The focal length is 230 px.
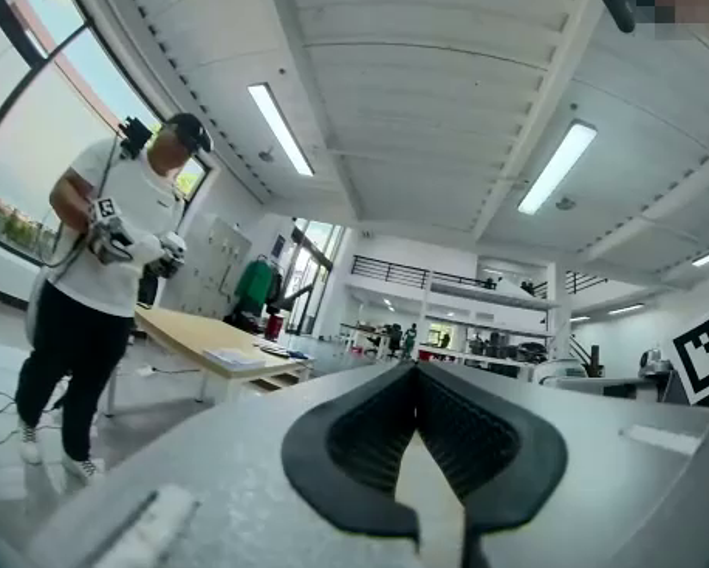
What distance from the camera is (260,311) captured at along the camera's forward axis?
4474 millimetres

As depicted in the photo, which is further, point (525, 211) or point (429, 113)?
point (525, 211)

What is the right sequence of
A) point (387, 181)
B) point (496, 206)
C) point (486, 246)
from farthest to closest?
point (486, 246), point (387, 181), point (496, 206)

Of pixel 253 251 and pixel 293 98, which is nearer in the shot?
pixel 293 98

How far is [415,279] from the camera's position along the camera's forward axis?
17.812ft

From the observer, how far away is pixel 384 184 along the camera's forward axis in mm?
2821

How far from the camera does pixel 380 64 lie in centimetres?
127.3

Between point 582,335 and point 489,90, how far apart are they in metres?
6.550

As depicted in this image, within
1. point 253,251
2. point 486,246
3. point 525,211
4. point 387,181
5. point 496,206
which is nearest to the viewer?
point 525,211

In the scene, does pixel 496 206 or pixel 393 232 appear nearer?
pixel 496 206

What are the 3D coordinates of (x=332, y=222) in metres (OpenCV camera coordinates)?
(-0.399, -1.030, 3.876)

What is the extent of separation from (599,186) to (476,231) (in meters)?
1.745

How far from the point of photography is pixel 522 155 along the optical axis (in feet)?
4.641

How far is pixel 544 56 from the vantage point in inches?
27.84

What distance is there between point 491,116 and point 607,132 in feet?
3.356

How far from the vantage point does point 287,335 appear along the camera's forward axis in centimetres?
582.8

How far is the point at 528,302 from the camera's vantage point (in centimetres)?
259.3

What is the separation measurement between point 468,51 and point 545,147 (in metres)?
1.113

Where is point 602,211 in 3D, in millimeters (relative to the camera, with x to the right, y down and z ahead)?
(2868, -758, 1662)

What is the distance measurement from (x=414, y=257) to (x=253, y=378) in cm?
491.6

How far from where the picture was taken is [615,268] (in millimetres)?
2397

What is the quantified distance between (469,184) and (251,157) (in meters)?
3.114

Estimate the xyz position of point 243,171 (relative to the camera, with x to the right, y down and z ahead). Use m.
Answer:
(-1.856, -1.732, 3.450)
